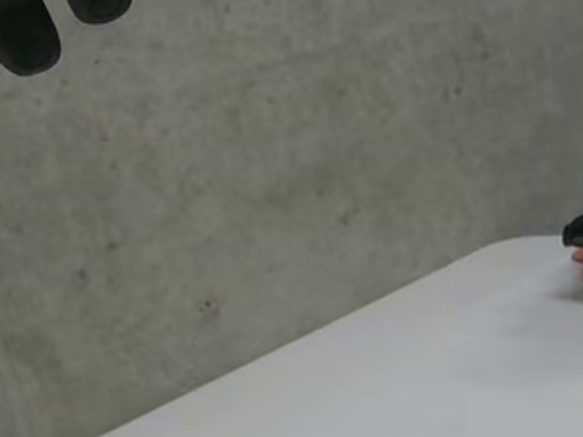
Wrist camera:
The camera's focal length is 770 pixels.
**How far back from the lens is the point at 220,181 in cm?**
81.9

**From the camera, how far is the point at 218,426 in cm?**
65.3

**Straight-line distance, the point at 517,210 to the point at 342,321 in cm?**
34.5

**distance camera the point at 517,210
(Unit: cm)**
105.9

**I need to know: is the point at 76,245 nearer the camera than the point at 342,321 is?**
Yes

